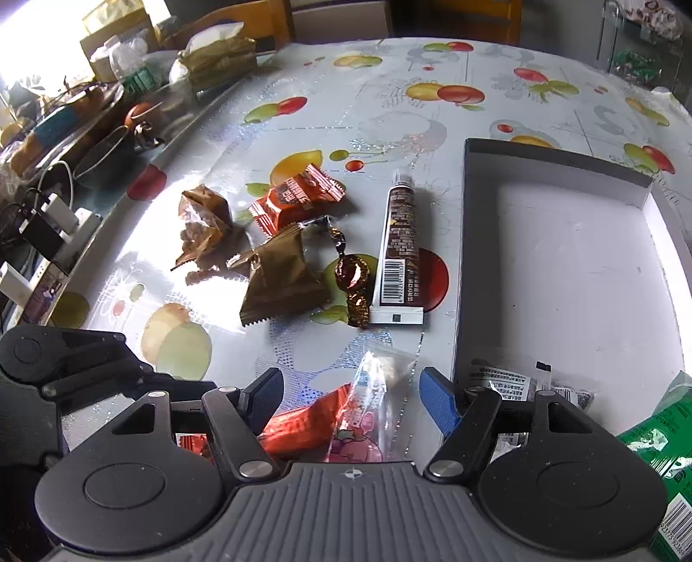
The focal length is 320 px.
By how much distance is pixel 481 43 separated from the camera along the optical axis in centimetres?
43.5

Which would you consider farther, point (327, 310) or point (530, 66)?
point (530, 66)

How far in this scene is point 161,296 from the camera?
0.256 m

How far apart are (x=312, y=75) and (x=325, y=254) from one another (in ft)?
1.255

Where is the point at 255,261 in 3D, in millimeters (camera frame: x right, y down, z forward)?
(-66, -23, 211)

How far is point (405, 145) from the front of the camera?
0.295 m

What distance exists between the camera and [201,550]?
0.031 metres

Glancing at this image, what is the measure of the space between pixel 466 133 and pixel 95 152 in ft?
1.968

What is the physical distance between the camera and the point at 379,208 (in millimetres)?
258

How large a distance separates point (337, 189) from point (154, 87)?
0.598 metres

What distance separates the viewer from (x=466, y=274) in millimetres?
208

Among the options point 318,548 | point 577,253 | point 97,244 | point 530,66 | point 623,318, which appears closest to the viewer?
point 318,548

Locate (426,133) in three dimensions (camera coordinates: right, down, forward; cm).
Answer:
(7.7, -17.0, 30.1)

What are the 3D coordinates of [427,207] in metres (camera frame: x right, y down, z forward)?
(0.060, -0.071, 0.249)

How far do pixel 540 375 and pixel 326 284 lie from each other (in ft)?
0.510

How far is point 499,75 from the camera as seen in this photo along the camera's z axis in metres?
0.358

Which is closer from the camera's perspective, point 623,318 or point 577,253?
point 623,318

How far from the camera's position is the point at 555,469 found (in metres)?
0.047

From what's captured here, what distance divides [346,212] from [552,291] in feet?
0.564

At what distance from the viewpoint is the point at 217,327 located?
0.229m

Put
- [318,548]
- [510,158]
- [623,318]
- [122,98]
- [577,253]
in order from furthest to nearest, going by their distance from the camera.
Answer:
[122,98], [510,158], [577,253], [623,318], [318,548]

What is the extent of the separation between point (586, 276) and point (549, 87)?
34.0cm

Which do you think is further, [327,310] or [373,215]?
[373,215]
